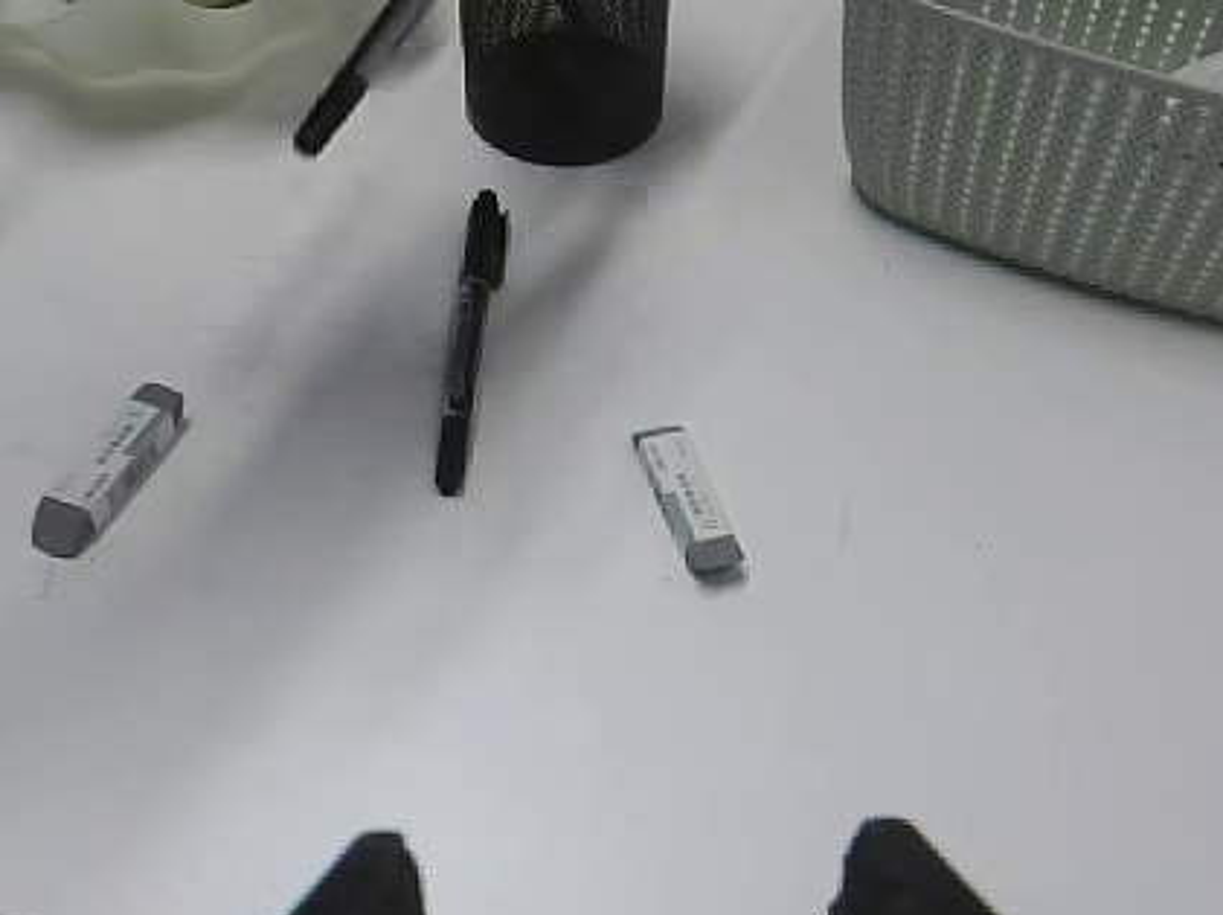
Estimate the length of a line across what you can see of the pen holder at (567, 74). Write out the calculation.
Actual size ≈ 7.0 cm
Edge pixels: (466, 82), (663, 82)
Apparent size = 663 − 466 = 197 px
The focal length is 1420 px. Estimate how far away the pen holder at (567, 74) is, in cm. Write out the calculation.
Depth = focal length × actual size / apparent size = 1420 × 7.0 / 197 = 50.5 cm
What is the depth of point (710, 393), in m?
0.451
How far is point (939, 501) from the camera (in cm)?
43.0
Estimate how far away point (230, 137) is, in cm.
50.7
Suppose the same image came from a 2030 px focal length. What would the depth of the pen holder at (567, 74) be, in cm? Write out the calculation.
Depth = focal length × actual size / apparent size = 2030 × 7.0 / 197 = 72.1 cm
